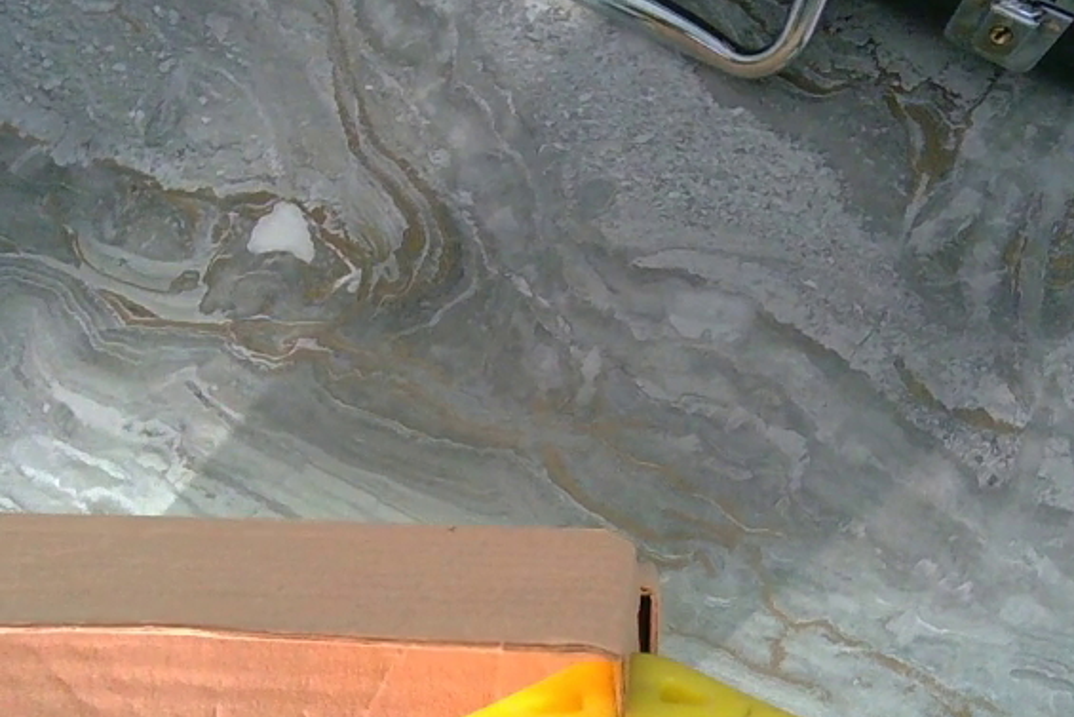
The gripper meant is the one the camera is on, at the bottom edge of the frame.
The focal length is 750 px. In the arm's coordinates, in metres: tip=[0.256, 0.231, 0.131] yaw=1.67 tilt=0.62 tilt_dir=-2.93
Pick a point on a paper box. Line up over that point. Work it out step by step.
Paper box: pixel (286, 704)
Where the gripper would land: (652, 617)
Gap right in the image ≈ -0.050 m
Gap up in the image ≈ -0.003 m
Image right, in the arm's axes = (cos(yaw), sin(yaw)) = (cos(1.67), sin(1.67)) = (-0.099, 0.995)
Image up, in the arm's axes = (-sin(yaw), cos(yaw)) = (-0.995, -0.099)
Move = gap right × image right + gap up × image up = -0.050 × (-0.099, 0.995) + (-0.003) × (-0.995, -0.099) = (0.008, -0.049) m
Goal = tip + move = (0.256, 0.231) + (0.008, -0.049) = (0.264, 0.182) m
Length of the move = √(0.008² + (-0.049)²) = 0.050 m
Lined up before moving (within 0.02 m)? 0.050 ≥ 0.02, so no
